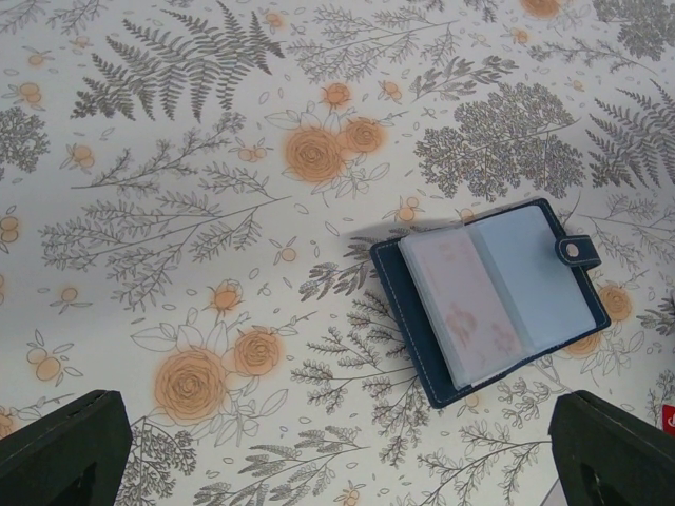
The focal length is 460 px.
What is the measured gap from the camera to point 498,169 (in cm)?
35.2

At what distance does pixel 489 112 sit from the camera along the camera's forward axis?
1.210ft

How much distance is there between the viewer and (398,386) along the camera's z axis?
28.3 centimetres

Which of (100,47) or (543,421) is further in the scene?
(100,47)

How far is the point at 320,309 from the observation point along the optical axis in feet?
0.950

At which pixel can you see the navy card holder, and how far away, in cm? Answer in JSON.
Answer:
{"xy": [490, 300], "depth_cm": 29.6}

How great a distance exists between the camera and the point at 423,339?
0.888ft

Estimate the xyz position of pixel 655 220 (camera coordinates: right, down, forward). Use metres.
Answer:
(0.255, -0.026, 0.366)

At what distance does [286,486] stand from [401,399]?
0.084 metres

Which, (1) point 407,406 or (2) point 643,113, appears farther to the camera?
(2) point 643,113

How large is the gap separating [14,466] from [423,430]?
0.248 m

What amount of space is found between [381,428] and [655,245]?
264 millimetres

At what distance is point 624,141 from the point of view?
1.269 ft

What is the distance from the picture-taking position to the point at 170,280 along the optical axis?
27.7cm

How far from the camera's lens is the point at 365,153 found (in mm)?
333

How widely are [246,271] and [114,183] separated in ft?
0.336

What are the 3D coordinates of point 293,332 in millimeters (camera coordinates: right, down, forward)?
(-27, 49, 282)
